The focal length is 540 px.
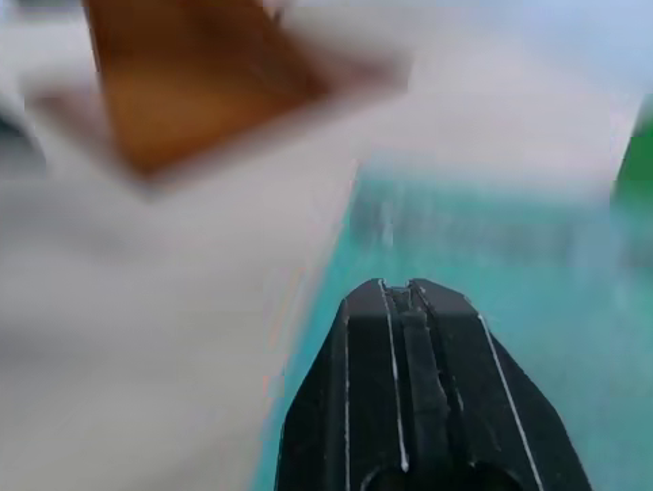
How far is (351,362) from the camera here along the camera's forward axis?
65mm

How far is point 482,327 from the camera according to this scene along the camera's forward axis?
71 mm

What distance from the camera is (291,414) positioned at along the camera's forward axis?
2.50 inches

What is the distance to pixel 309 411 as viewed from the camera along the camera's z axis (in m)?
0.063

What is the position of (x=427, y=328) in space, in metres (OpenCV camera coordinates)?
(0.014, 0.011, 0.071)

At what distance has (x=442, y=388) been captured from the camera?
0.206 feet

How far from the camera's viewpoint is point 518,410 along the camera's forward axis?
60 mm

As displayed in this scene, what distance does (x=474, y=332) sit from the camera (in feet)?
0.229

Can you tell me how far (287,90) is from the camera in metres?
0.437

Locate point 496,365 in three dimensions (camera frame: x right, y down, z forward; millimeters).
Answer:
(21, 15, 65)

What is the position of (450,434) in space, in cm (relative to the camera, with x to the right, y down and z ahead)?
(1.4, 2.1, 5.8)

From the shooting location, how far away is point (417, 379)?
6.3 centimetres
